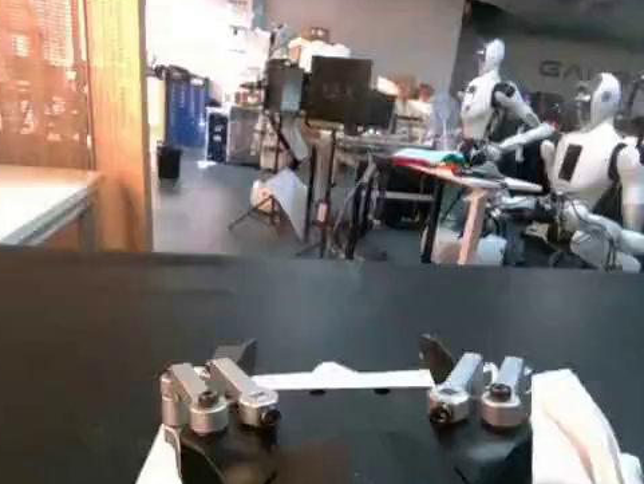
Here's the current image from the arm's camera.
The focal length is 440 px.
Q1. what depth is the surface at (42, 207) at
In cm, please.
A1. About 77.0 cm.

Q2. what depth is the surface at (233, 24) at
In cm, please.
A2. About 684.9 cm.

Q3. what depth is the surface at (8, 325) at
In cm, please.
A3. About 40.8 cm.

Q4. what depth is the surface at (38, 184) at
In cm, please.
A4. About 93.3 cm.

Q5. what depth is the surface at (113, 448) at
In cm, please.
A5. About 28.8 cm.

